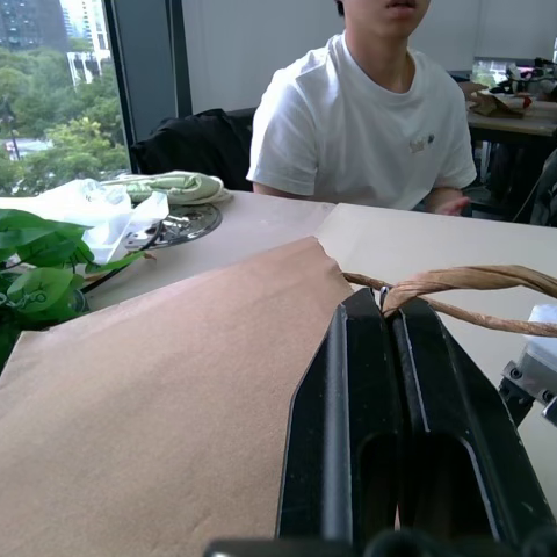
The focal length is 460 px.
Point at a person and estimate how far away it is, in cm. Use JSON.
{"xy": [366, 116], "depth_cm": 85.1}
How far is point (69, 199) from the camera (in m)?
0.574
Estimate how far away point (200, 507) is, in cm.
12.5
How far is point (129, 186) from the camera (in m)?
0.613
